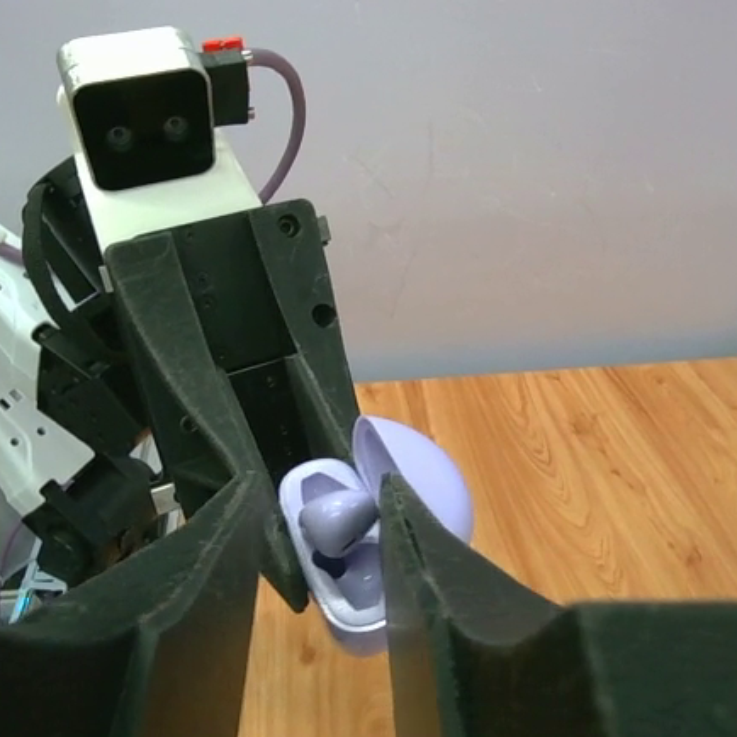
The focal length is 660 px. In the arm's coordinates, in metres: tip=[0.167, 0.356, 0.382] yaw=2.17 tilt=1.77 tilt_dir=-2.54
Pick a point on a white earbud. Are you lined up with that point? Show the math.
White earbud: pixel (333, 522)
Where the gripper would land if it went straight down: (321, 510)
Gap right in the image ≈ 0.003 m
Gap up in the image ≈ -0.003 m
Image right, in the arm's axes = (cos(yaw), sin(yaw)) = (cos(2.17), sin(2.17)) = (-0.564, 0.826)
Image up, in the arm's axes = (-sin(yaw), cos(yaw)) = (-0.826, -0.564)
Move = gap right × image right + gap up × image up = 0.003 × (-0.564, 0.826) + (-0.003) × (-0.826, -0.564) = (0.001, 0.004) m
Target = tip + move = (0.167, 0.356) + (0.001, 0.004) = (0.168, 0.360) m
Distance to move = √(0.001² + 0.004²) = 0.004 m
Lined up (within 0.02 m)? 0.004 < 0.02, so yes
